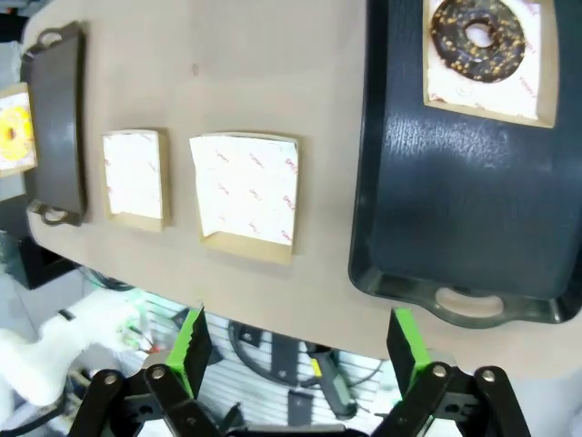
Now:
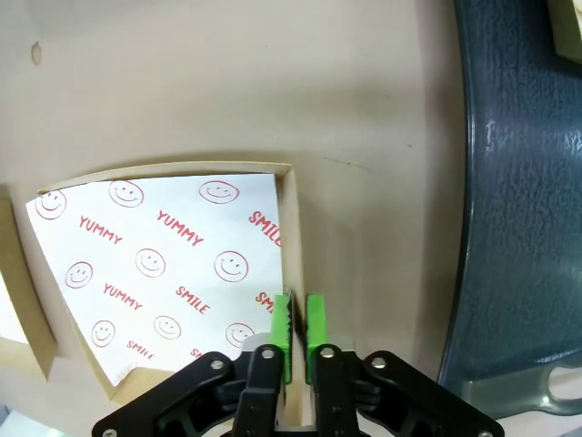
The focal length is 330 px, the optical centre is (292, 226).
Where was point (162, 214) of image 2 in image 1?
[250, 154]
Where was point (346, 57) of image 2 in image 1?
[331, 100]
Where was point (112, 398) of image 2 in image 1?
[202, 241]
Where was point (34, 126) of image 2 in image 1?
[191, 104]
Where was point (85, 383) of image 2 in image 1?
[180, 245]
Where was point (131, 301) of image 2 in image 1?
[227, 193]
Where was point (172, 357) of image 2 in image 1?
[238, 226]
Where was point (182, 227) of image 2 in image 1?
[257, 161]
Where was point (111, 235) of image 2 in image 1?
[225, 159]
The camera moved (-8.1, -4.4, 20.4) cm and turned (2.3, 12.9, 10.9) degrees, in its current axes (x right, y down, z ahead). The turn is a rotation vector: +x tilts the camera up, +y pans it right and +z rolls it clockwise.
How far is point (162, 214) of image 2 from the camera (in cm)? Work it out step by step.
In image 1: (250, 154)
Lens distortion: too large to triangulate
Estimated depth: about 14.7 cm
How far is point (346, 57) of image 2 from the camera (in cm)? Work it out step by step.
In image 1: (331, 100)
Lens distortion: too large to triangulate
Estimated depth: about 12.9 cm
